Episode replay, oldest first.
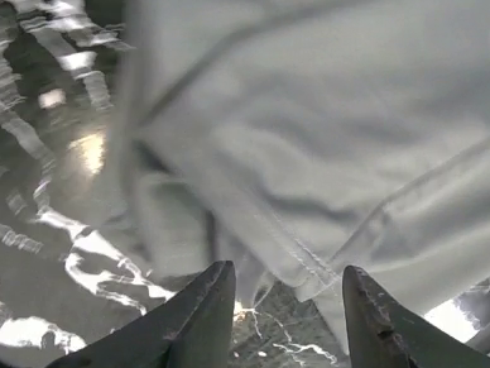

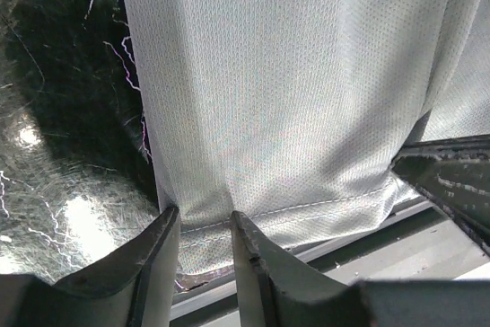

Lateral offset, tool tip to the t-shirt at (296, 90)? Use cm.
3.4 centimeters to the right
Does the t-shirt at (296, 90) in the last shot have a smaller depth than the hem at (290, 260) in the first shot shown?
yes
